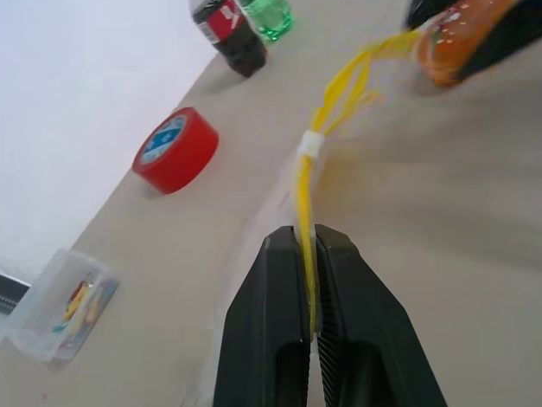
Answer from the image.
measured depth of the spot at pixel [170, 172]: 41 cm.
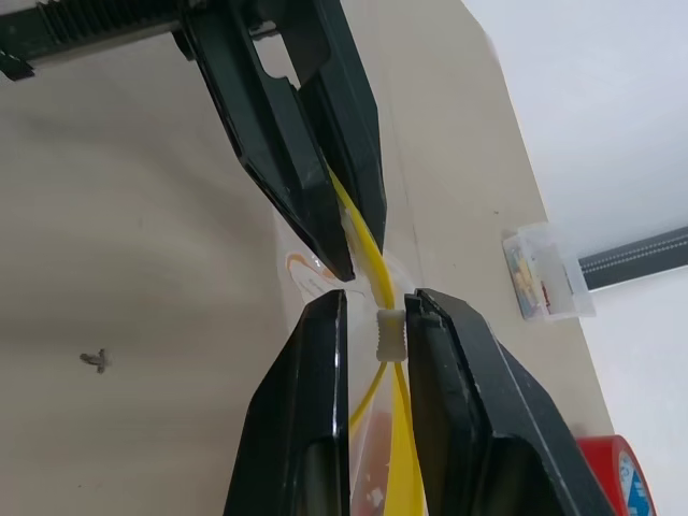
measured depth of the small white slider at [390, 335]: 10 cm.
